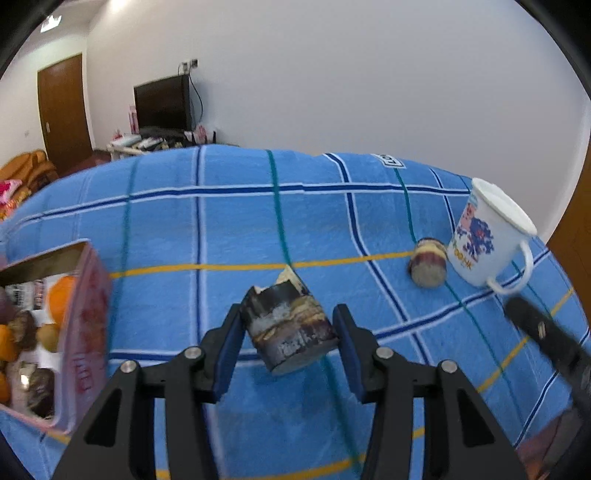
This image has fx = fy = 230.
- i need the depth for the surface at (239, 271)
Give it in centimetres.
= 18.3
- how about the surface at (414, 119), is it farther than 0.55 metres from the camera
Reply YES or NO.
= YES
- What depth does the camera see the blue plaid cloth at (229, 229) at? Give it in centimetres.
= 20.2
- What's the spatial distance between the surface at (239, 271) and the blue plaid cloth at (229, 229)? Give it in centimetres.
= 4.4
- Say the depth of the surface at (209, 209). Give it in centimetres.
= 20.2
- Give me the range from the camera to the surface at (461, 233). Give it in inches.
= 7.8
